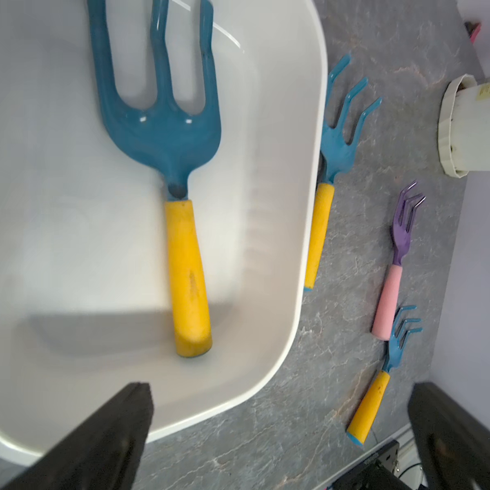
> In the wrist image, what vertical offset does the storage box at pixel [70, 212] have from the end effector's pointing axis?
Up by 32 mm.
> 50 mm forward along the gripper axis — would that still leave it short of the rake at pixel [185, 254]? Reply YES or NO.
YES.
> In end-effector terms, how much left/right and up/down until the tool tip points at the rake at pixel [185, 254]?
Left by 58 mm, then up by 0 mm.
> The storage box at pixel [70, 212], relative to the gripper: left side or right side?
Left.
> What is the depth value of the storage box at pixel [70, 212]?
About 155 mm.
